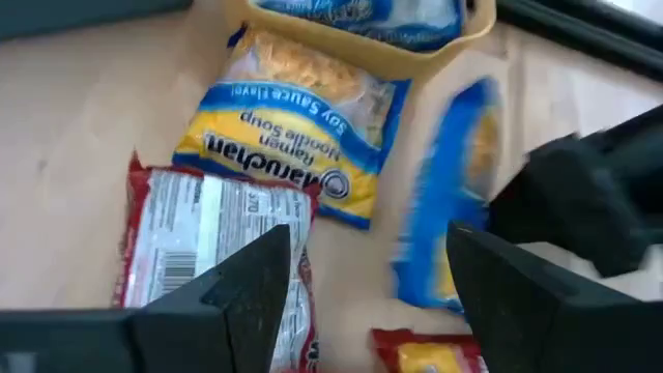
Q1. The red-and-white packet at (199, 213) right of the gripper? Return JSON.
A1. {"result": false}

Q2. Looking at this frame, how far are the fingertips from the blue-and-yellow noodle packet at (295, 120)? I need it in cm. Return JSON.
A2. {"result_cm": 12.9}

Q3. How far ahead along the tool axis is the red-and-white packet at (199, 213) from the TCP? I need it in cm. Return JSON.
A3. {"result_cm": 6.3}

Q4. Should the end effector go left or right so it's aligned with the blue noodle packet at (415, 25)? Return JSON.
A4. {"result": "right"}

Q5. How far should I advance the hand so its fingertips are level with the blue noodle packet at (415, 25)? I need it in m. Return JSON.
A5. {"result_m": 0.173}

